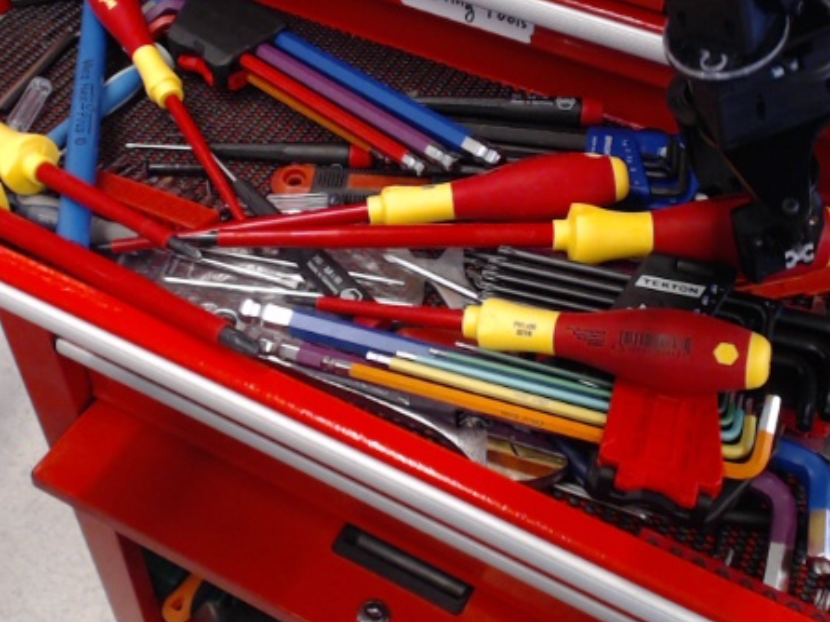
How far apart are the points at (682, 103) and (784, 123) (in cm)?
5.2
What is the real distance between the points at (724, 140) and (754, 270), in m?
0.057
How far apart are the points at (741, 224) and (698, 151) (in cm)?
6.9
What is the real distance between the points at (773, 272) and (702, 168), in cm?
5.7
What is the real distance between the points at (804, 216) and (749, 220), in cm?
2.5
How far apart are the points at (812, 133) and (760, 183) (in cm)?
2.6
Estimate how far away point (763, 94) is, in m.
0.371
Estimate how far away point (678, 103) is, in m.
0.432
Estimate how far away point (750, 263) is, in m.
0.409
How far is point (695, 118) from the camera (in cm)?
43.9
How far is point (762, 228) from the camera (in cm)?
38.9
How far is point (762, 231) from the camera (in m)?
0.389
